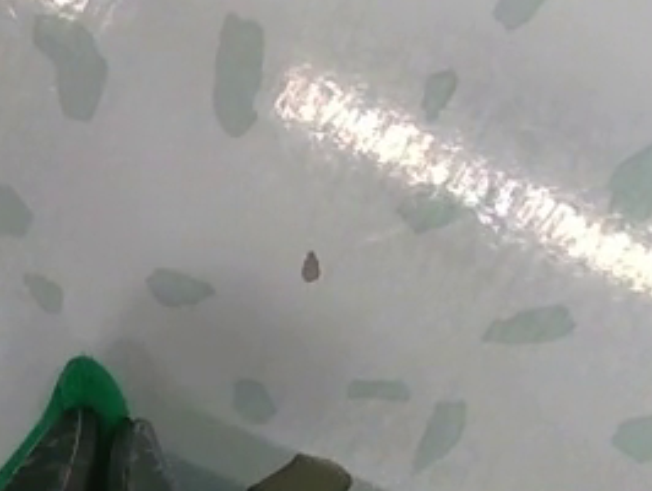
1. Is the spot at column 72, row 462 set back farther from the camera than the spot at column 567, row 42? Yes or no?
no
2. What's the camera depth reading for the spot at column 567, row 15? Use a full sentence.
Seen from the camera, the spot at column 567, row 15 lies at a depth of 163 millimeters.
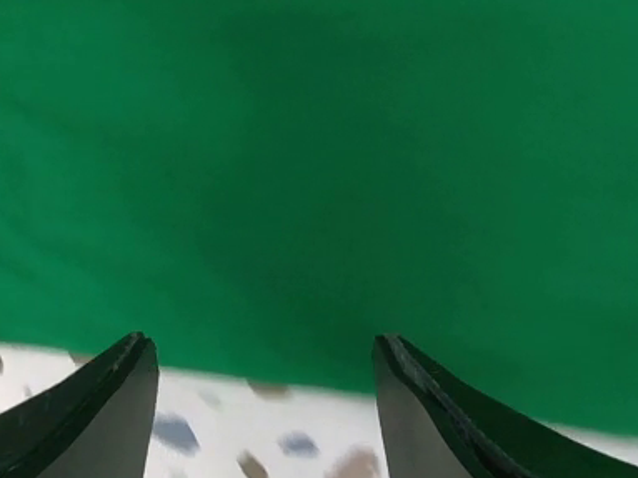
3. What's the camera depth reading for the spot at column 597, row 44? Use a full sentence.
Seen from the camera, the spot at column 597, row 44 lies at a depth of 148 millimeters.
